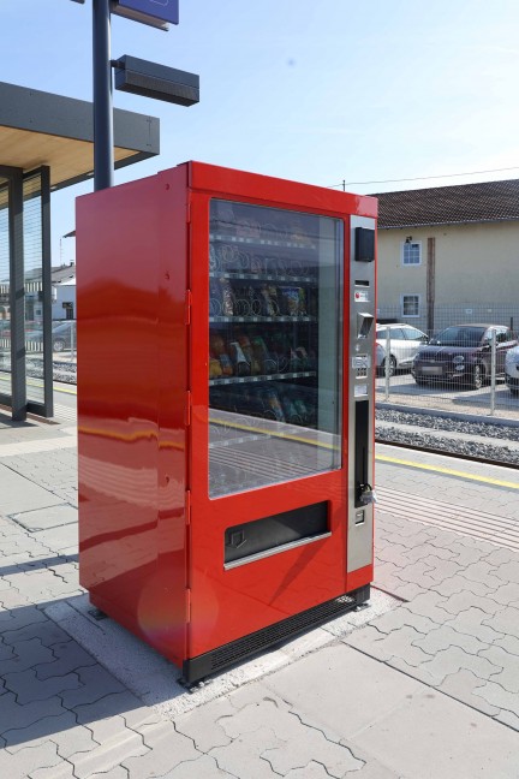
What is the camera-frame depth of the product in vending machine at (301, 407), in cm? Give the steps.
Opposite edges: (298, 395), (305, 424)
Physical size parallel to the image plane ~ 17.5 cm
Size in pixels = sqrt((305 - 298)**2 + (424 - 395)**2) = 30 px
Focal length ~ 660 px
Distance from the camera = focal length * physical size / size in pixels = 660 * 17.5 / 30 = 385.0 cm
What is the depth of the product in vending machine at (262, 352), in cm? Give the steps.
Opposite edges: (258, 335), (268, 374)
Physical size parallel to the image plane ~ 22.1 cm
Size in pixels = sqrt((268 - 258)**2 + (374 - 335)**2) = 40 px
Distance from the camera = focal length * physical size / size in pixels = 660 * 22.1 / 40 = 364.7 cm
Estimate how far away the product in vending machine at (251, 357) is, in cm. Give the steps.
Opposite edges: (245, 334), (255, 375)
Physical size parallel to the image plane ~ 22.7 cm
Size in pixels = sqrt((255 - 245)**2 + (375 - 334)**2) = 42 px
Distance from the camera = focal length * physical size / size in pixels = 660 * 22.7 / 42 = 356.7 cm
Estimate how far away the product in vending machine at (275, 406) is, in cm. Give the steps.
Opposite edges: (267, 387), (282, 422)
Physical size parallel to the image plane ~ 21.9 cm
Size in pixels = sqrt((282 - 267)**2 + (422 - 387)**2) = 38 px
Distance from the camera = focal length * physical size / size in pixels = 660 * 21.9 / 38 = 380.4 cm
